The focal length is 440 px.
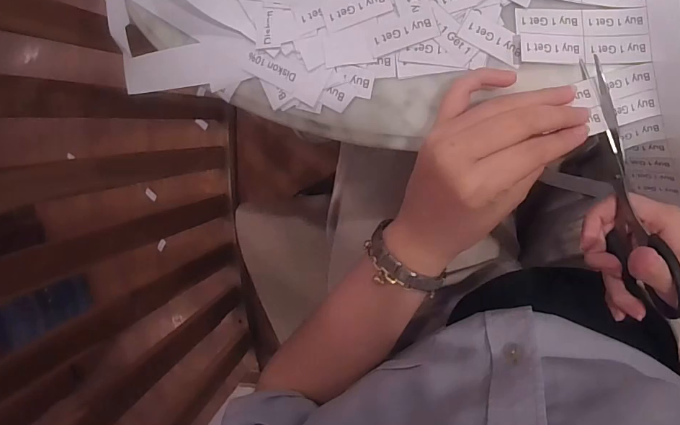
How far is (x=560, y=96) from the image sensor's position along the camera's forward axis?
20.1cm

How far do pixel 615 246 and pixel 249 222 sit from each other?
429 millimetres

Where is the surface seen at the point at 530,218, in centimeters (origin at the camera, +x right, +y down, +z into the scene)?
(18.7, 0.8, 41.0)

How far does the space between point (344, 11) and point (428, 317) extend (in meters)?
0.246

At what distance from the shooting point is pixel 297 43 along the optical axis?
24.5 cm

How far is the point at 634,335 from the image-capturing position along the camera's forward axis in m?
0.268

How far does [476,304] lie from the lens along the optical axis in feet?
1.048

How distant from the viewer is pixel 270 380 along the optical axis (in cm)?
31.5

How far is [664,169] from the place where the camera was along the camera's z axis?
0.231m

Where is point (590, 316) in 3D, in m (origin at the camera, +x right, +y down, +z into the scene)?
(0.175, 0.082, 0.280)

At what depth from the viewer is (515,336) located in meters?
0.248

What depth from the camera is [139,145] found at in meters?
1.190

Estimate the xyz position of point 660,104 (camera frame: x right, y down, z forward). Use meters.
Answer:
(0.179, -0.059, 0.197)

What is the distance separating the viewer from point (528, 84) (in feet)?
0.726
